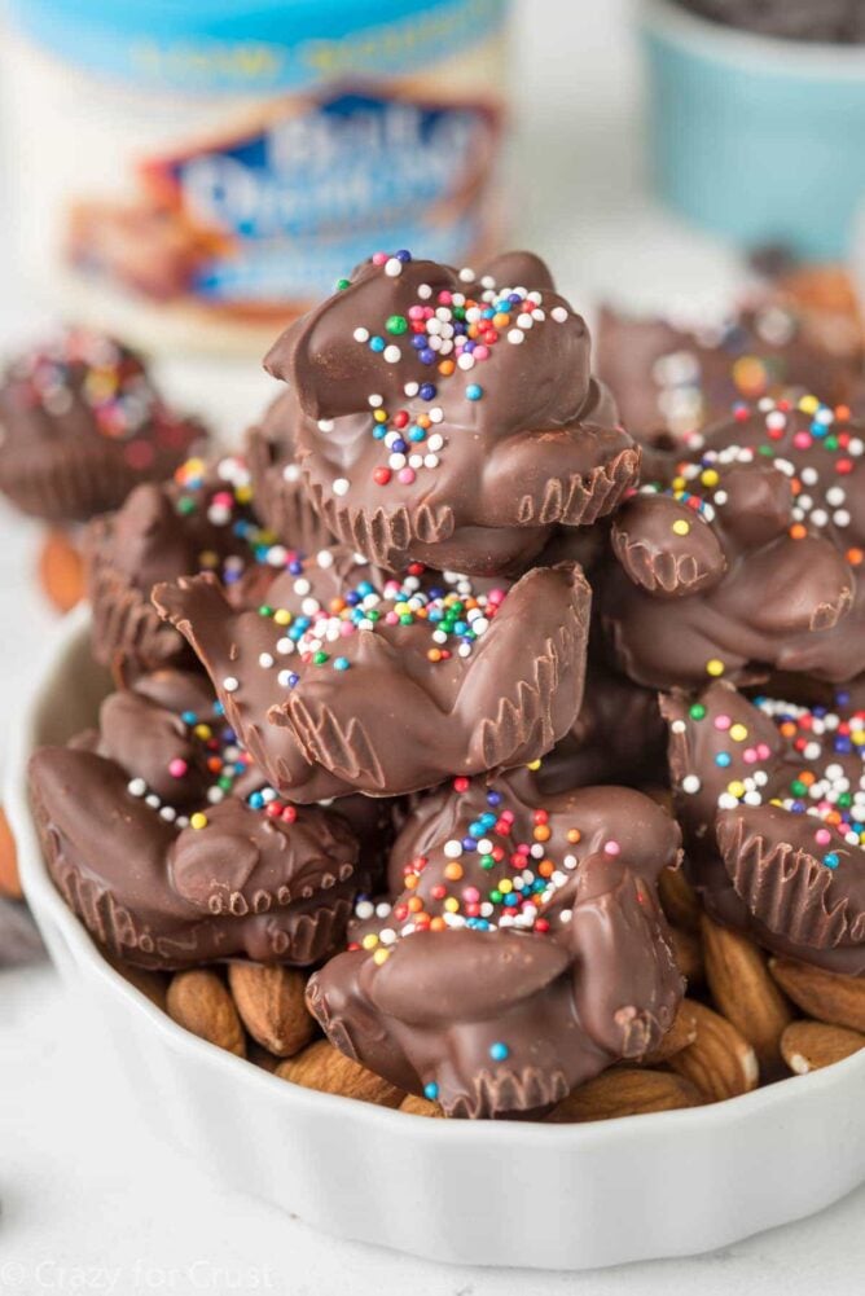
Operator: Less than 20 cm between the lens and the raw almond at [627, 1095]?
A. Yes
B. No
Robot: B.
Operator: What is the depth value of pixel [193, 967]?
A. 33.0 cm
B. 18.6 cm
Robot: A.
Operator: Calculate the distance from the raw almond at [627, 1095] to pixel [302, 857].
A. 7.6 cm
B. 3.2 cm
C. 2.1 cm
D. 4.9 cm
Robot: D.
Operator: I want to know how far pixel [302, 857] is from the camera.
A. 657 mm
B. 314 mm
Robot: B.
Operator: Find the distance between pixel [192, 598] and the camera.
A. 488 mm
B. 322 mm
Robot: B.
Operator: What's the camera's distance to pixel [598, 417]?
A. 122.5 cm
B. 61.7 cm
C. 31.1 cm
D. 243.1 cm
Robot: C.
